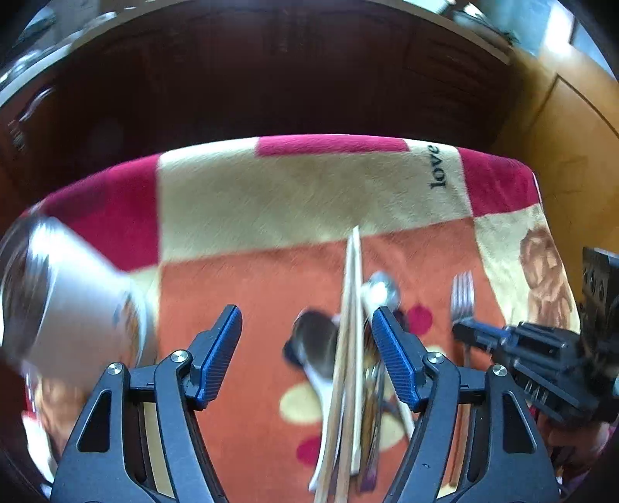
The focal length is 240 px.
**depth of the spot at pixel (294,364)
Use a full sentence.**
Measured from the camera, the spot at pixel (294,364) is 16.4 cm away.

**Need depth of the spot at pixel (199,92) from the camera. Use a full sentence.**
From the look of it, the spot at pixel (199,92) is 64.2 cm from the camera.

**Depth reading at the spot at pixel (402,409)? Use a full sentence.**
The distance between the camera and the spot at pixel (402,409) comes out to 14.6 cm.

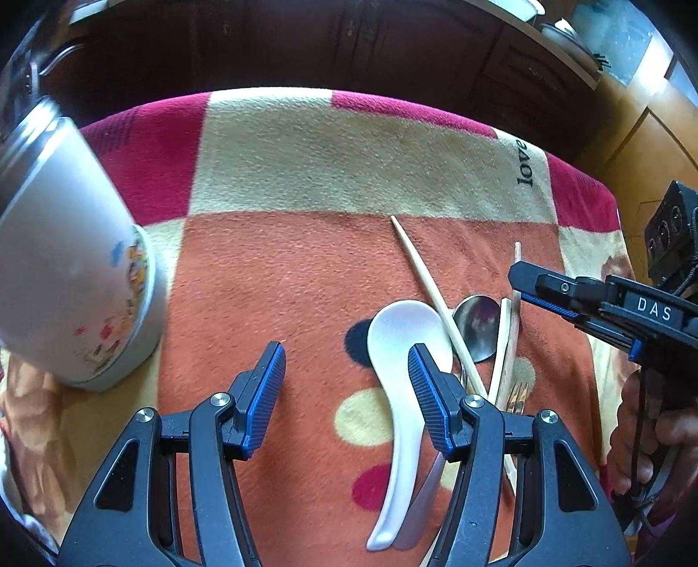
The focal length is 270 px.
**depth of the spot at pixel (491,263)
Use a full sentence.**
Measured from the camera, the spot at pixel (491,263) is 19.1 cm away.

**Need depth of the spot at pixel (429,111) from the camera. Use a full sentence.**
From the look of it, the spot at pixel (429,111) is 18.8 cm from the camera.

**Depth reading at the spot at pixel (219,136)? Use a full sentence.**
The distance between the camera and the spot at pixel (219,136) comes out to 15.6 cm.

